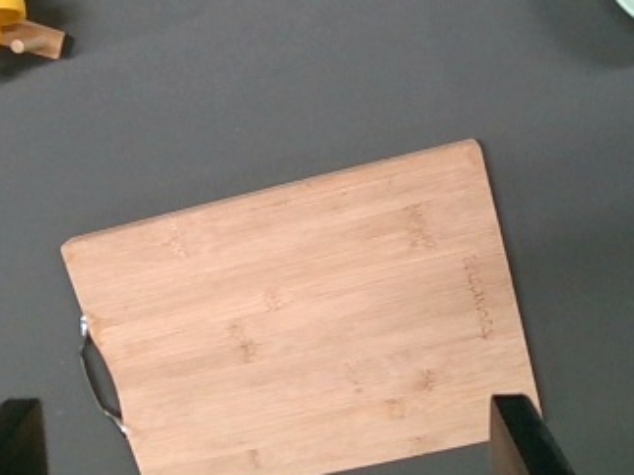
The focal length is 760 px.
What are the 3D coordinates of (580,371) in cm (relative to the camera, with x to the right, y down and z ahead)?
(20.7, 10.5, 61.2)

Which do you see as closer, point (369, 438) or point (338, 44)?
point (338, 44)

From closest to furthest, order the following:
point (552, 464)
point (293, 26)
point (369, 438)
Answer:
point (552, 464) → point (293, 26) → point (369, 438)

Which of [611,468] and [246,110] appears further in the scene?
[611,468]

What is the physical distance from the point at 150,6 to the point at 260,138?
0.415 ft

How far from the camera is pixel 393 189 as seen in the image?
56.1 centimetres

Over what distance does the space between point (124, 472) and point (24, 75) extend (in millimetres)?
341

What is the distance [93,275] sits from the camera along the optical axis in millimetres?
602

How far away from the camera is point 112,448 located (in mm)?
661

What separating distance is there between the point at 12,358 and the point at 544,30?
496 mm

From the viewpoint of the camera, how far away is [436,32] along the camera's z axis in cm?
53.9

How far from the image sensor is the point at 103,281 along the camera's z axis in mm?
603

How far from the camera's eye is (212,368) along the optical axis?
2.037ft

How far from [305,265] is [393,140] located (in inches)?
4.59

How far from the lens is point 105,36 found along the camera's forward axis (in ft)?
1.82

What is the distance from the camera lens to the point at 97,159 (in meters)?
0.58

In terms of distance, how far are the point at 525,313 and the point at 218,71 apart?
0.30 metres

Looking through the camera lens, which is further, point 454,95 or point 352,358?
point 352,358

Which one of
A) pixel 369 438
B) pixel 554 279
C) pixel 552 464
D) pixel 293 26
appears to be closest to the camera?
pixel 552 464

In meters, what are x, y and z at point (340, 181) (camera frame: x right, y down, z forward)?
(0.017, -0.042, 0.564)

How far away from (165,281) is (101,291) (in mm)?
53

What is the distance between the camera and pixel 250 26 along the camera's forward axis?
0.55 m

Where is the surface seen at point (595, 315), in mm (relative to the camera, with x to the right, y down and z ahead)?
(216, 59, 597)
